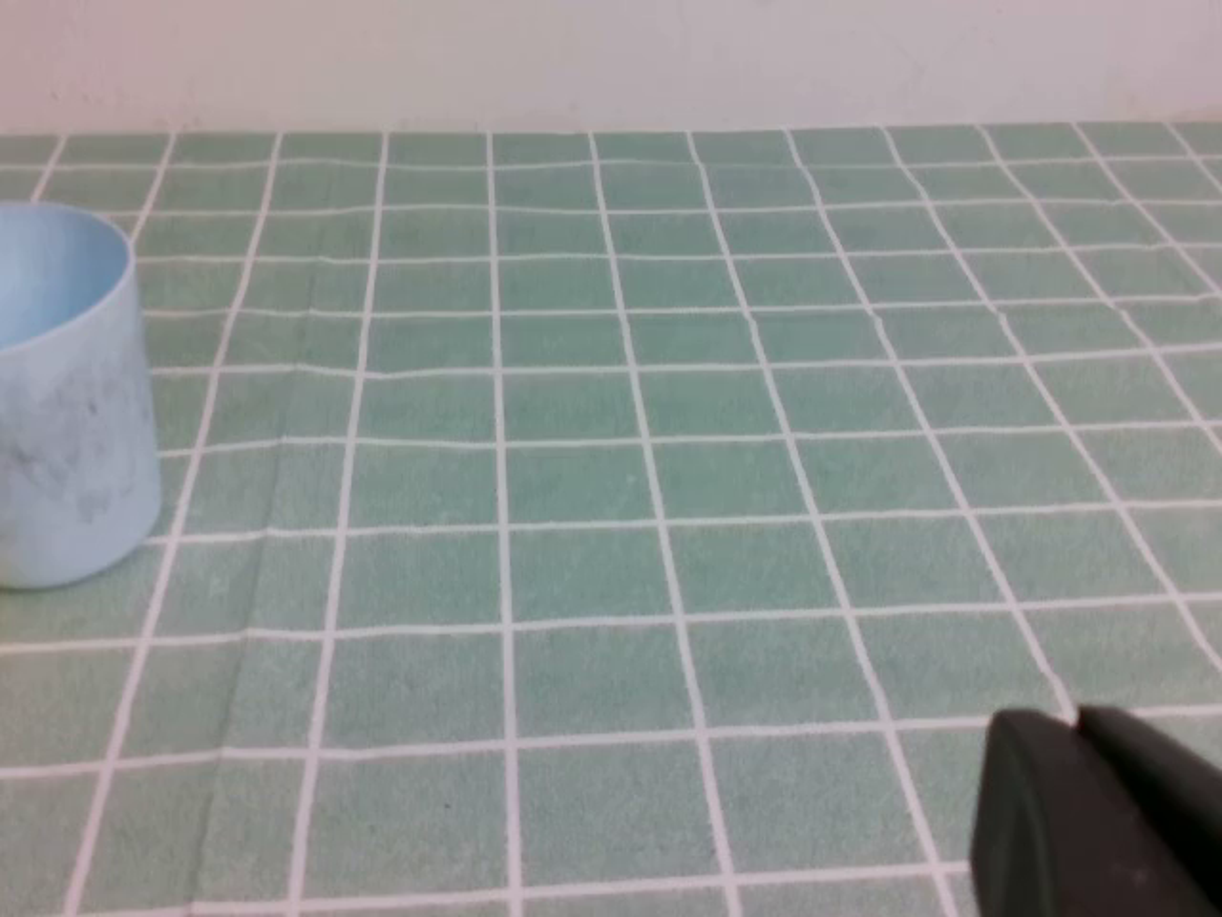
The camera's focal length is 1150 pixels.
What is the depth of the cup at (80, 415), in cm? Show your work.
Actual span ~ 10.7 cm
Endpoints: (80, 211), (80, 577)
Apparent span = 577 - 211 = 366 px
Distance = focal length * actual span / apparent span = 1150 * 10.7 / 366 = 33.6 cm
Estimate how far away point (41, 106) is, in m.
0.554
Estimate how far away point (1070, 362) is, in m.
0.451
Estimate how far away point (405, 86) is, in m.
0.572
